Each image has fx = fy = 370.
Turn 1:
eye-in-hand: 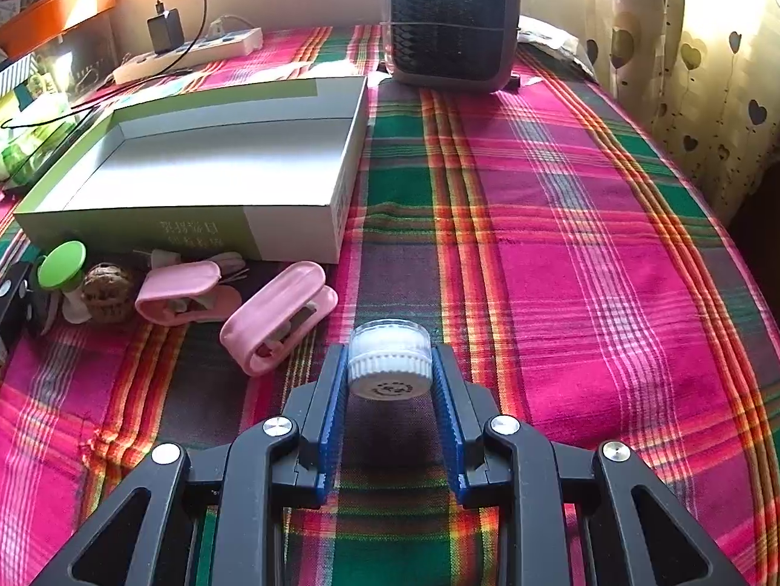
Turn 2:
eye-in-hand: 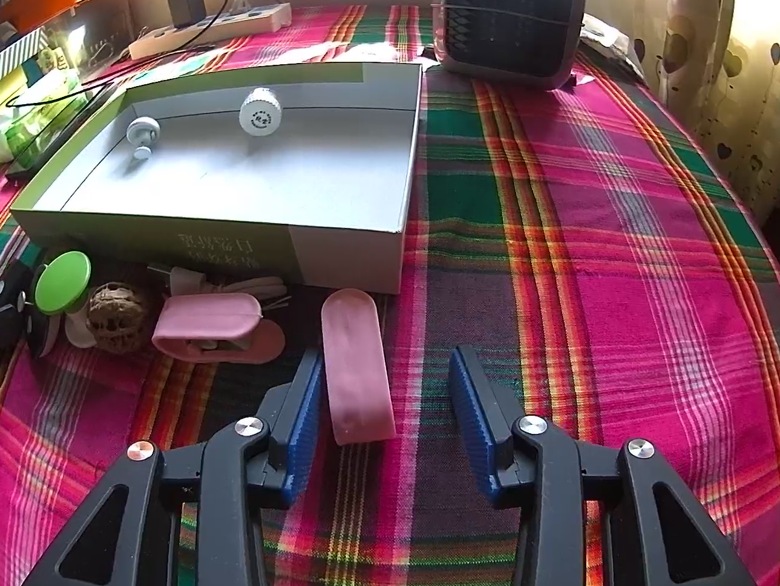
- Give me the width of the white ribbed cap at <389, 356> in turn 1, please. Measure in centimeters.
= 2.6
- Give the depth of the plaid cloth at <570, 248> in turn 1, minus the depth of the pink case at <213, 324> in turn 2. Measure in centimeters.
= 6.5
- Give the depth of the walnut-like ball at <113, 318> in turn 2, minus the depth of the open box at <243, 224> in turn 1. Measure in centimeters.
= -4.2
